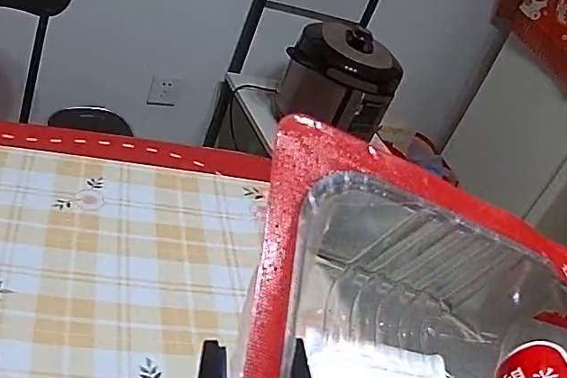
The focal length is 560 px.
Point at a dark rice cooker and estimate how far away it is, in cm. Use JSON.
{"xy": [342, 78], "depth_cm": 121.4}
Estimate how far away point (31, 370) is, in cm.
38.2
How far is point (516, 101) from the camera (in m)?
1.528
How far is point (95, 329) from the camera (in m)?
0.429
